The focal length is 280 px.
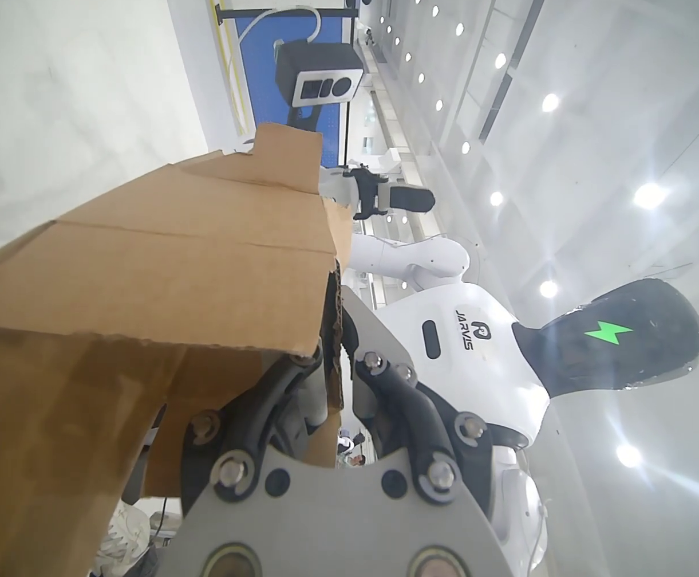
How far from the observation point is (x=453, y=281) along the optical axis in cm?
60.6

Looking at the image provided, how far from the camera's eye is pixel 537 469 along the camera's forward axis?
4069 mm

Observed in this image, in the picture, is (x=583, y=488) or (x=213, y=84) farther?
(x=583, y=488)

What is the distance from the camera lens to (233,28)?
2.166 m

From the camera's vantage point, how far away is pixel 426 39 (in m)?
5.970

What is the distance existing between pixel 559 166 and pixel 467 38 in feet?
10.551

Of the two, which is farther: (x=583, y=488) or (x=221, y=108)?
(x=583, y=488)

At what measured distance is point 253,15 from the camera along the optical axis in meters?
2.096

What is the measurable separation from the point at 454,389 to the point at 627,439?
14.279ft

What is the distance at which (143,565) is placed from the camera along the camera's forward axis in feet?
1.253

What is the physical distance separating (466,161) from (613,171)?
268.2cm

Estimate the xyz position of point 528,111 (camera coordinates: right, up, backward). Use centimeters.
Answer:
(287.4, 283.1, -430.1)

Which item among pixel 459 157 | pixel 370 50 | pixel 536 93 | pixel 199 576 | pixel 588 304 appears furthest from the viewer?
pixel 370 50

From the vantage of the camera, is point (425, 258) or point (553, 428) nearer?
point (425, 258)

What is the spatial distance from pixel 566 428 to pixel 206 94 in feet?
18.363

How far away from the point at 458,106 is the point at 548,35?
1.891m

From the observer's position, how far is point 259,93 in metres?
2.604

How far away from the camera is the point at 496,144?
490.7 cm

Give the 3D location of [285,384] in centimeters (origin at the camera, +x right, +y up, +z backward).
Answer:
(-1.9, -2.9, -8.1)

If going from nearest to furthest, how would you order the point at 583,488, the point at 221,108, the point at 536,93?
the point at 221,108
the point at 583,488
the point at 536,93

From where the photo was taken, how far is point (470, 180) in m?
5.540

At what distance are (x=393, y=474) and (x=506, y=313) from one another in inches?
21.09

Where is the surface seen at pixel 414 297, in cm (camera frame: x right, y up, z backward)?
(12.6, -1.8, -54.1)
